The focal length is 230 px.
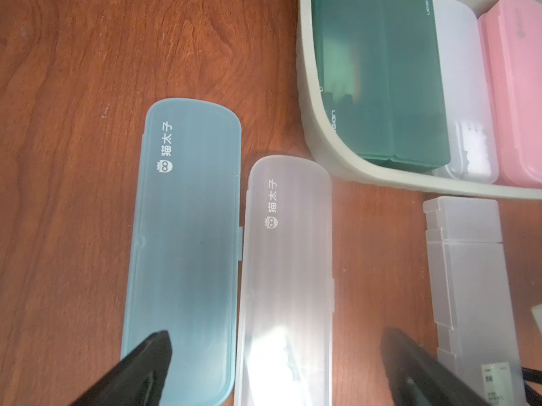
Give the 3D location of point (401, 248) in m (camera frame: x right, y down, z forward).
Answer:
(0.132, 0.043, 0.224)

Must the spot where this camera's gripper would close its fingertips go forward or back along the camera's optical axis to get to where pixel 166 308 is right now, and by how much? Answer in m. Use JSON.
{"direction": "forward", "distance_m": 0.071}

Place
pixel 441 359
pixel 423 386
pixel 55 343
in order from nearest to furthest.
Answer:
pixel 423 386 < pixel 55 343 < pixel 441 359

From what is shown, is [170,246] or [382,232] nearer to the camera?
[170,246]

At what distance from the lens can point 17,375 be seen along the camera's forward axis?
15.0 cm

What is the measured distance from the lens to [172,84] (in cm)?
20.6

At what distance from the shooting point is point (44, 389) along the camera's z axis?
0.497ft

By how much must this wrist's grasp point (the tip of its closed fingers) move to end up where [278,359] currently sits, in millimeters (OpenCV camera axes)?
(3, 61, 80)

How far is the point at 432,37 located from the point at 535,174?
0.591 ft

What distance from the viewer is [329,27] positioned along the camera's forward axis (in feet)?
0.707

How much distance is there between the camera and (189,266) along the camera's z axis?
173mm

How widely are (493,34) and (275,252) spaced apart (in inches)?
14.32

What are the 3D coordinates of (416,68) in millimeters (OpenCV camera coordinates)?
(150, -129, 232)

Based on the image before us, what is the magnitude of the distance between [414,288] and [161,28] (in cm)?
33.2

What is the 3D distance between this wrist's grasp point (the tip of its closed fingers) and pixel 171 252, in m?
0.109

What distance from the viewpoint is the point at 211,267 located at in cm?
17.7

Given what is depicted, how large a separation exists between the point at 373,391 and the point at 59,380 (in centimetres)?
24.1

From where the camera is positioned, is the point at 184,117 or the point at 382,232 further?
the point at 382,232

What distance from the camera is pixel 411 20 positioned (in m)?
0.243

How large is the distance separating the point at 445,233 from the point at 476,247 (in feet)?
0.125

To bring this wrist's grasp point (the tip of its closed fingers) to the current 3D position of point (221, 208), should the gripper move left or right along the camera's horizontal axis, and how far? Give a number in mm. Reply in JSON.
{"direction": "left", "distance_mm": 43}

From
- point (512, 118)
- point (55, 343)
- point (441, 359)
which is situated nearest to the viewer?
point (55, 343)

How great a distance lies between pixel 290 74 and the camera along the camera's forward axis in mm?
232

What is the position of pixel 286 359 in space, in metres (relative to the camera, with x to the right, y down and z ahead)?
(0.012, 0.115, 0.174)

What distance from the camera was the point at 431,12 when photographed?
0.826 ft

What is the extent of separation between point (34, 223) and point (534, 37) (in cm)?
54.5
